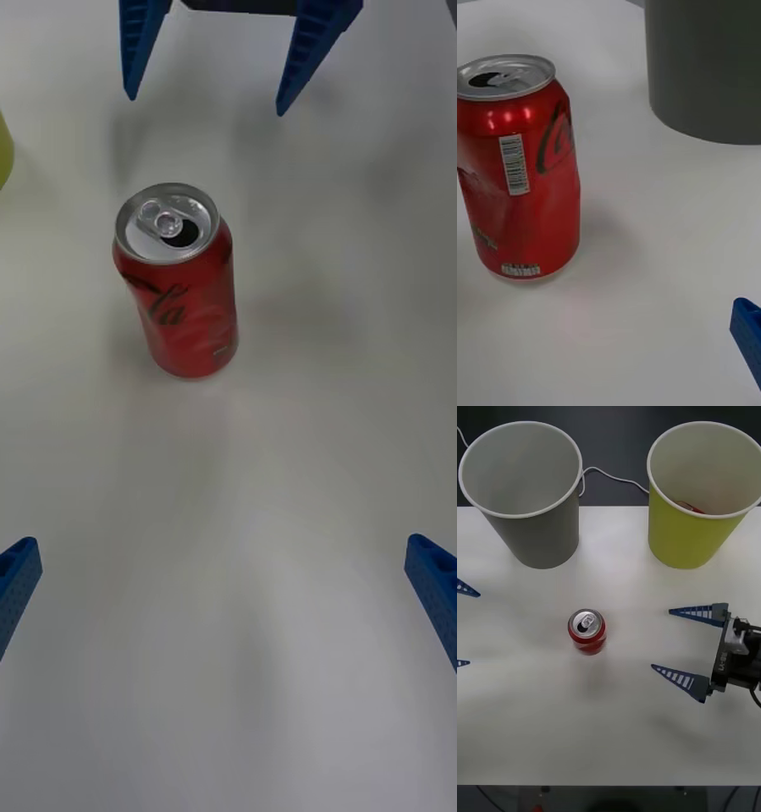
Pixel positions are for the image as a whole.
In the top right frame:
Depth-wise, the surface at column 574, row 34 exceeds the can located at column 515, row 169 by 452 millimetres.
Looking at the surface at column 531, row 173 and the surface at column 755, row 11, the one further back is the surface at column 755, row 11.
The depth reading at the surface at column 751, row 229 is 334 millimetres.
